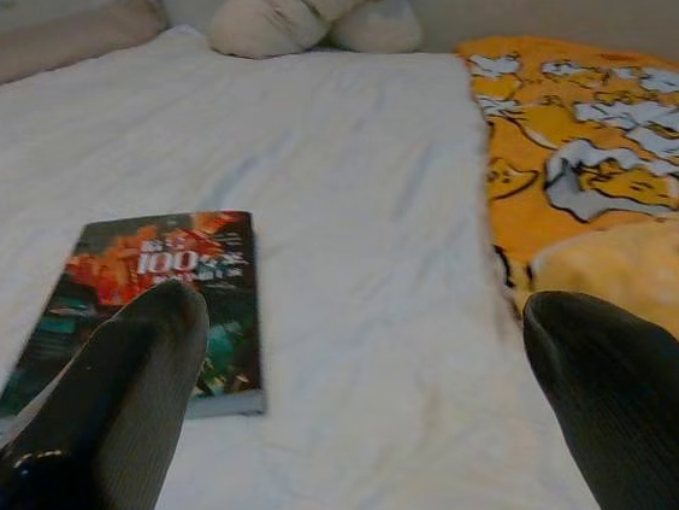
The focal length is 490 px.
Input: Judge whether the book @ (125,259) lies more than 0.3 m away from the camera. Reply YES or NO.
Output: YES
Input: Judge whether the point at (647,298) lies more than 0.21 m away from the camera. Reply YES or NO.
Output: YES
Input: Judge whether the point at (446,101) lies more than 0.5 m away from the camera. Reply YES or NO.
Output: YES
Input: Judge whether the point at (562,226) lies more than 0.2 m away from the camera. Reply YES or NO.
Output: YES
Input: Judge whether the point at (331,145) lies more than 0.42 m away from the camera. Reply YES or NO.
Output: YES
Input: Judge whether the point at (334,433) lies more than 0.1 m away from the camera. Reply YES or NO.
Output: YES
